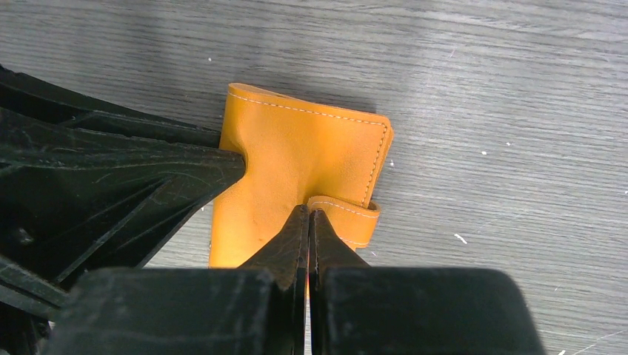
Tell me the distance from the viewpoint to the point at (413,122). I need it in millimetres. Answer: 152
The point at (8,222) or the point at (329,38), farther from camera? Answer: point at (329,38)
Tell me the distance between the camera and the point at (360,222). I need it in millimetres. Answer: 154
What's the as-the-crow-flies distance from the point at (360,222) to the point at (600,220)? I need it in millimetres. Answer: 133
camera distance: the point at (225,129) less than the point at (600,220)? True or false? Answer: true
